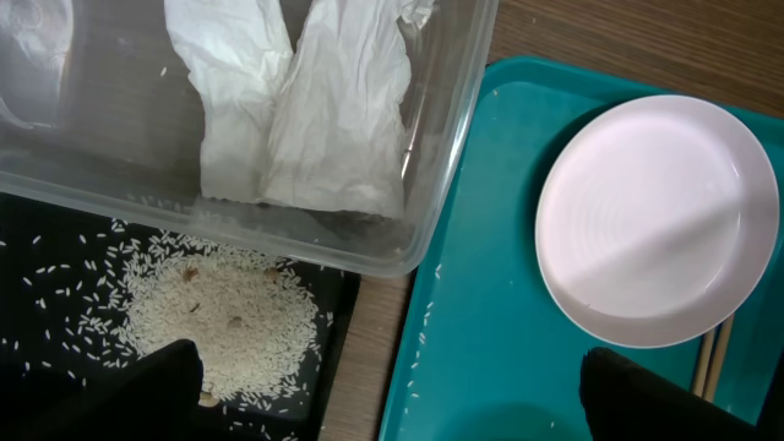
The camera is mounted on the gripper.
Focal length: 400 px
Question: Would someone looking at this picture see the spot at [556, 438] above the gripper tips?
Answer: No.

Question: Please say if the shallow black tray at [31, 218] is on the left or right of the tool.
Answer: Left, that's it.

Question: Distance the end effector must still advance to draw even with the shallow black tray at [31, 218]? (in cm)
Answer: Estimated 17.9 cm.

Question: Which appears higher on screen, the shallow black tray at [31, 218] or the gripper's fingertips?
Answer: The shallow black tray at [31, 218] is higher in the camera image.

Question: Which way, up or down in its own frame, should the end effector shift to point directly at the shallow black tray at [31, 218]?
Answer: It's down.

